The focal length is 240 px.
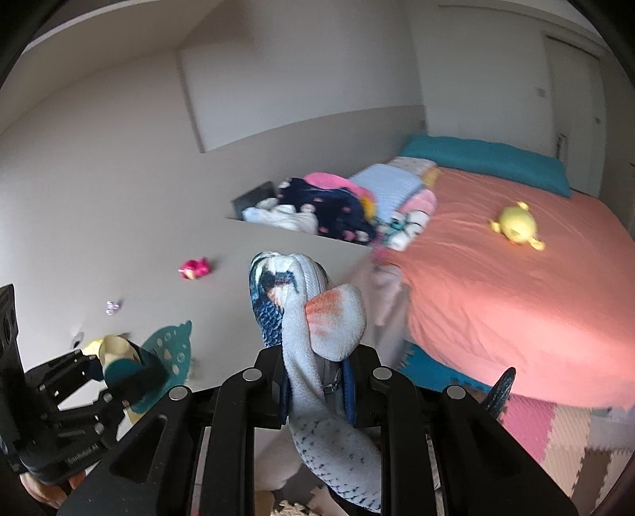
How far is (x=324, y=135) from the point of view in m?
0.97

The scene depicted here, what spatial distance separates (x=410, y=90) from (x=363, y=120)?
1.12 meters

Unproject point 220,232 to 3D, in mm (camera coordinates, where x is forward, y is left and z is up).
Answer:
(633, 268, 98)

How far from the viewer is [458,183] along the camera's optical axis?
4.158 feet

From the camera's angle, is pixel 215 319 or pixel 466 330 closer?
pixel 215 319

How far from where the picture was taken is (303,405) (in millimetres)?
73

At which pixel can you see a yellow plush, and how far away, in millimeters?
(516,226), 715 millimeters

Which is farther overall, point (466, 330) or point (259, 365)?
point (466, 330)

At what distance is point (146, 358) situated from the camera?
0.14 m

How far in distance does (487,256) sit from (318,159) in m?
0.79

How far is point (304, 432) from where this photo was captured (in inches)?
2.76

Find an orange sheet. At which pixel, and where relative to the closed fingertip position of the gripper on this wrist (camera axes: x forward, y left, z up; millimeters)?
(516, 286), offset (471, -650, -24)

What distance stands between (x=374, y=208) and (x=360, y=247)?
39.9 centimetres

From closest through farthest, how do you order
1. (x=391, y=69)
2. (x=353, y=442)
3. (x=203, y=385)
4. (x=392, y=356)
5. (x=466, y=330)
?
(x=353, y=442), (x=203, y=385), (x=466, y=330), (x=392, y=356), (x=391, y=69)

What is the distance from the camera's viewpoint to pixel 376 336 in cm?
65.3

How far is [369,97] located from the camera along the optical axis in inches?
46.64

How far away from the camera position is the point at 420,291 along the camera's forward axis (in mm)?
763

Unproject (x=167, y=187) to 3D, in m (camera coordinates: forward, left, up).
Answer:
(0.543, 0.403, 0.218)

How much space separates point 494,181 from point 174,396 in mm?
1827
